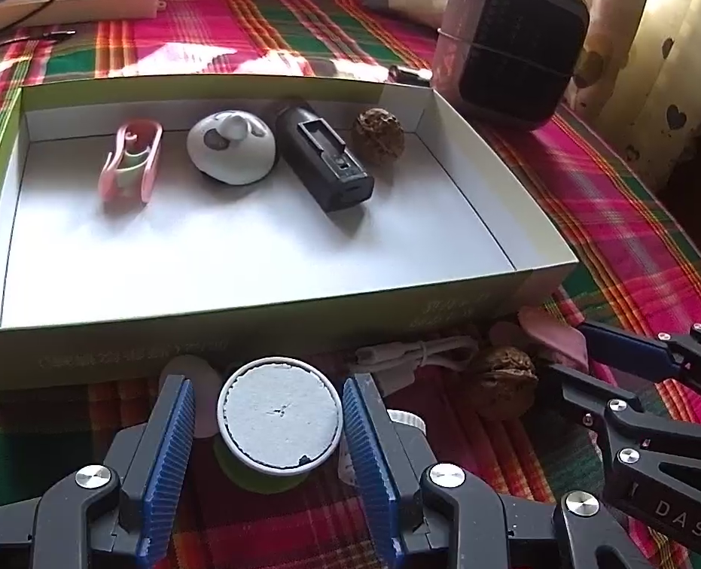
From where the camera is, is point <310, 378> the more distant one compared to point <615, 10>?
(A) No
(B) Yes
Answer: (A)
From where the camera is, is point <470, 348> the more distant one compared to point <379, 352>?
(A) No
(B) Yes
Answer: (B)
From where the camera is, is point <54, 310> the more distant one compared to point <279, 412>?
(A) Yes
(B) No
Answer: (A)
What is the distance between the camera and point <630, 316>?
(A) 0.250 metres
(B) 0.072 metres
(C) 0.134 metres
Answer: (A)
